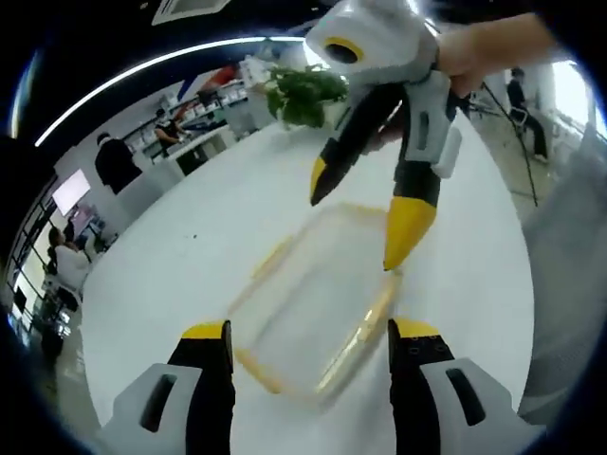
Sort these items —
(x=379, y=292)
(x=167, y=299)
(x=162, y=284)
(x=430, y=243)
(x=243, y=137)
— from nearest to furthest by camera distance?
(x=379, y=292) < (x=430, y=243) < (x=167, y=299) < (x=162, y=284) < (x=243, y=137)

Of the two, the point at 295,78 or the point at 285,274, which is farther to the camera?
the point at 295,78

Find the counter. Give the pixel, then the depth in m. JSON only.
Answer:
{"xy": [171, 256], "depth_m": 0.352}

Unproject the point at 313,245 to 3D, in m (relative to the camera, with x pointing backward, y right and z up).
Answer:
(-0.279, 0.006, -0.024)

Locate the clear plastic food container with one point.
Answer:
(318, 302)

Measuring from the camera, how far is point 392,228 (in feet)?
0.361

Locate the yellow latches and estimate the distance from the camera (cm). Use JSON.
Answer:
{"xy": [365, 323], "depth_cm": 17.8}

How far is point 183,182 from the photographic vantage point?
31.05 inches

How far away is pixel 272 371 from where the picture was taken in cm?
15.9

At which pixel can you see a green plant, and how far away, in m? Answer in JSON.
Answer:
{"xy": [303, 95], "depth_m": 0.535}

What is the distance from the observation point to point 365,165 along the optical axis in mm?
418

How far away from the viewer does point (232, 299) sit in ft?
0.784

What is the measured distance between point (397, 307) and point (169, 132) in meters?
4.127

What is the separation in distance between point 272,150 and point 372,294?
0.632m

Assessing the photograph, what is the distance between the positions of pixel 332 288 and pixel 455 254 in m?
0.161

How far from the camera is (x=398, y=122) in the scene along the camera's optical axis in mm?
145

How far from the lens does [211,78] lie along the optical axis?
3633 mm

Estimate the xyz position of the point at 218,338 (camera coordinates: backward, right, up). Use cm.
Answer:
(-7.9, -4.4, -5.4)

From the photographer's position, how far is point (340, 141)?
162mm

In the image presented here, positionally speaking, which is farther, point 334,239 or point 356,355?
point 334,239

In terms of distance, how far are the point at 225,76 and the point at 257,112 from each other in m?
4.540
